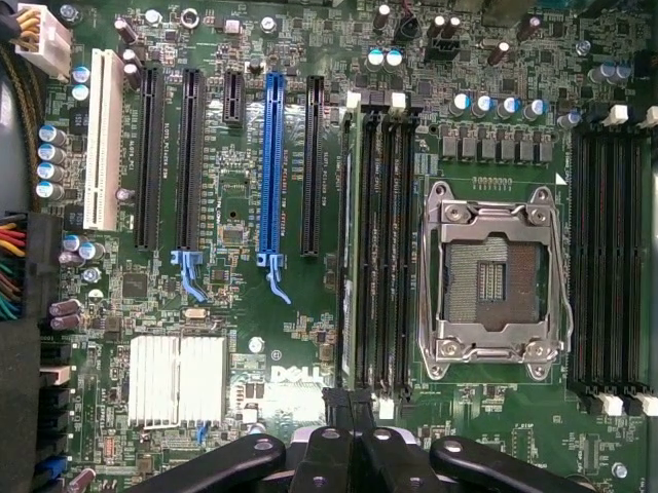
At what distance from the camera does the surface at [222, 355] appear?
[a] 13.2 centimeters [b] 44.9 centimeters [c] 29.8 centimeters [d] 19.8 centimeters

d

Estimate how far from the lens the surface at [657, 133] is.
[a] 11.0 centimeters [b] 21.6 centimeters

b

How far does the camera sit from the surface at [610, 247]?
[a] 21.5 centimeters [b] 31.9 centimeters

a

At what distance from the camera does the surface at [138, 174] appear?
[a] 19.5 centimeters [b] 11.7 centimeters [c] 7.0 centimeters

a

